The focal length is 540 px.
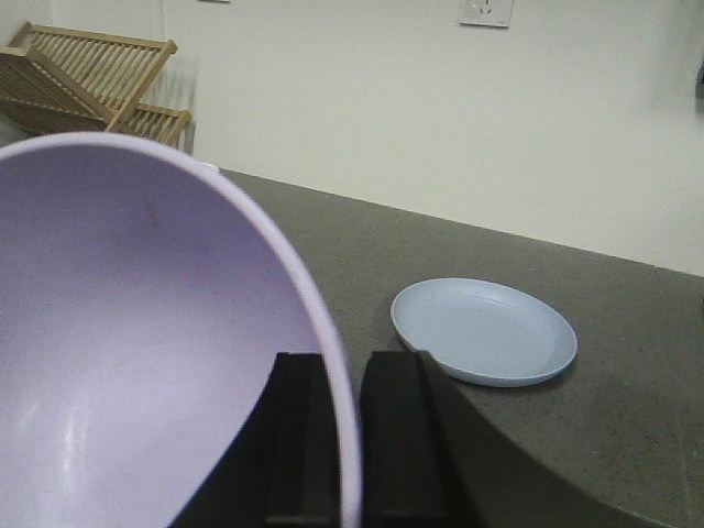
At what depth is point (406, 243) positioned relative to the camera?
0.95 meters

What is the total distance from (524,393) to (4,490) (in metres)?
0.54

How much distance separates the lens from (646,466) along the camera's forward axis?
519mm

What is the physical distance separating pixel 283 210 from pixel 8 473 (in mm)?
918

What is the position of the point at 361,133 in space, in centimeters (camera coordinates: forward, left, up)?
(110.5, -1.3, 22.9)

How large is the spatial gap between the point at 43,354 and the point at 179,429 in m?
0.04

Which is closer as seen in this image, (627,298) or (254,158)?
(627,298)

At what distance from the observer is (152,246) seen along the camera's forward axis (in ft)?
0.48

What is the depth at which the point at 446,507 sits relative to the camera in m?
0.07

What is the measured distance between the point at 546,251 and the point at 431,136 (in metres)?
0.30

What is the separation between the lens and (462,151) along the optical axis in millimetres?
1031

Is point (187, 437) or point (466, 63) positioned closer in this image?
point (187, 437)

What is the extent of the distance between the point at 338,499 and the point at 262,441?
0.048ft

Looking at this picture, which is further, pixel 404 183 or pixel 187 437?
pixel 404 183

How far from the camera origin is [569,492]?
0.07 m

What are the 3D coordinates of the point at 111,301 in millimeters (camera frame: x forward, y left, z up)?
(156, 69, -15)

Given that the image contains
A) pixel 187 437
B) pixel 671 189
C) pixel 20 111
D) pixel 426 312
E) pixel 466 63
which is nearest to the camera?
pixel 187 437

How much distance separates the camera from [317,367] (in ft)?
0.34

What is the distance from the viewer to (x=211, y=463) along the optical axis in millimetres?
151

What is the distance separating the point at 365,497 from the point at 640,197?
0.98m

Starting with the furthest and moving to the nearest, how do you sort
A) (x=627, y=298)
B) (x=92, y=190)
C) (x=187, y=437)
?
(x=627, y=298) > (x=187, y=437) > (x=92, y=190)

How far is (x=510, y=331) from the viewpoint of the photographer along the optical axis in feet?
2.31

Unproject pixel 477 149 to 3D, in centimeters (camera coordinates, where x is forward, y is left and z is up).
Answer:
(101.8, -22.8, 18.2)
